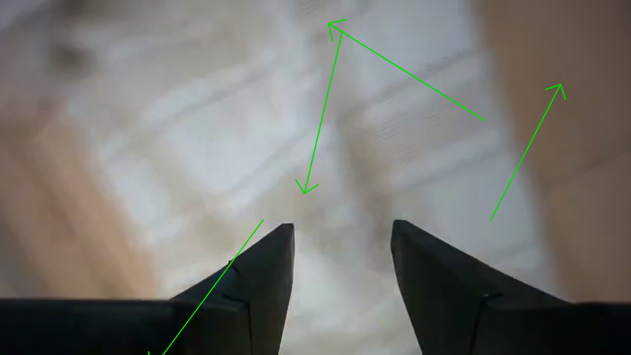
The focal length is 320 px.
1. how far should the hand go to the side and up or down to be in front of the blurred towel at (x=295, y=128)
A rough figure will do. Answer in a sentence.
The horizontal and vertical correction to target the blurred towel at (x=295, y=128) is 1 inch to the left and 1 inch up.
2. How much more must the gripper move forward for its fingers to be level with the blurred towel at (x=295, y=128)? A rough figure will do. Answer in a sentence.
The forward offset of the blurred towel at (x=295, y=128) from the gripper's fingertips along the gripper's pointing direction is 2 inches.
